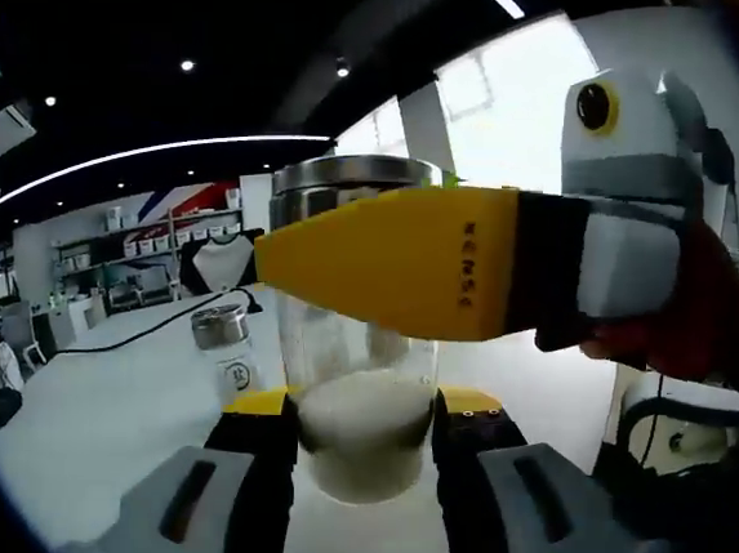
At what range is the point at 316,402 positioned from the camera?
3.14 inches

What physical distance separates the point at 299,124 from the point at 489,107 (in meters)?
2.848

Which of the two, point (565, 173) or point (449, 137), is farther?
point (449, 137)

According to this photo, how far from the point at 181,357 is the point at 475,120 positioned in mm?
2796

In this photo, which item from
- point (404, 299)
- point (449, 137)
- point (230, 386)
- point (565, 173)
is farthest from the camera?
point (449, 137)

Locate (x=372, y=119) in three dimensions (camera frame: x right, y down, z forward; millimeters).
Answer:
(42, -2215, 3372)

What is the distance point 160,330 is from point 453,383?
587 millimetres

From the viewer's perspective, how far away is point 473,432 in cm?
7.1

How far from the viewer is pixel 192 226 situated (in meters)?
4.102

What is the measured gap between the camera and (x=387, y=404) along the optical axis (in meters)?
0.076

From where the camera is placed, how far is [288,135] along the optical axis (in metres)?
3.493

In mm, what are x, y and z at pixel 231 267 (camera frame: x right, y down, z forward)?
(-624, -38, 1116)

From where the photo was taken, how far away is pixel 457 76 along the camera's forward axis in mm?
2150

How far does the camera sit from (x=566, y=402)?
0.435 feet

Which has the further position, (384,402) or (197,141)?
(197,141)

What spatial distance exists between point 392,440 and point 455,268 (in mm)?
65

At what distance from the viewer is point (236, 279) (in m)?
1.104

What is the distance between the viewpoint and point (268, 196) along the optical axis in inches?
195.56

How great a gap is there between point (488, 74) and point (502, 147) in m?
0.783

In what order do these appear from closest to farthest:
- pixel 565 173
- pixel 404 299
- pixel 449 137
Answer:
pixel 404 299 < pixel 565 173 < pixel 449 137

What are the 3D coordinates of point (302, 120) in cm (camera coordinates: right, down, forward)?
(-101.1, -235.3, 352.7)

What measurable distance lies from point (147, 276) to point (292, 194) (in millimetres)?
4794

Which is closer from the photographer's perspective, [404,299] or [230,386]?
[404,299]
